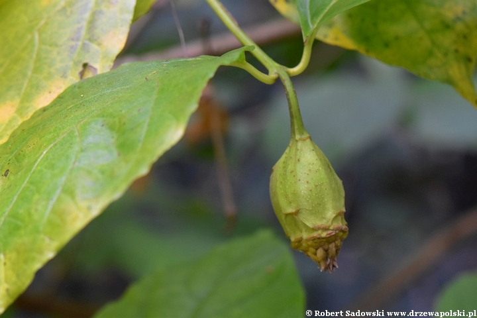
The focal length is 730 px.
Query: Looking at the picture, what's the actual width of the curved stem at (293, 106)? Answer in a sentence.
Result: It measures about 3 millimeters.
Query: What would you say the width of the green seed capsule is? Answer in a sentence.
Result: That'd be about 19 millimeters.
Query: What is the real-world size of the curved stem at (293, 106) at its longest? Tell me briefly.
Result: Roughly 20 millimeters.
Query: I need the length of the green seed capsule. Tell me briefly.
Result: Approximately 37 millimeters.
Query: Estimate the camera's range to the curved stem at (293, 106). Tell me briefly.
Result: Somewhere near 198 millimeters.
